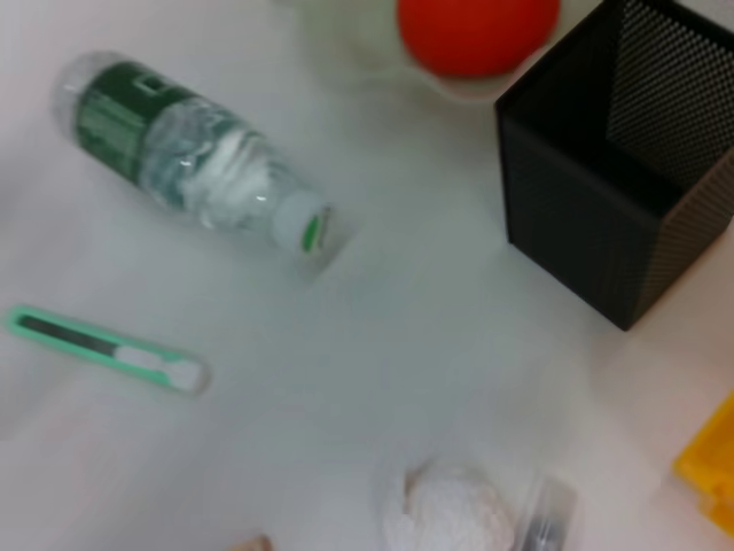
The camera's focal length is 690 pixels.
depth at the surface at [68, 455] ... 34 cm
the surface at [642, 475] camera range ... 28 cm
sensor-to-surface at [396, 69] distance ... 40 cm
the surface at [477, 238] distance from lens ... 34 cm
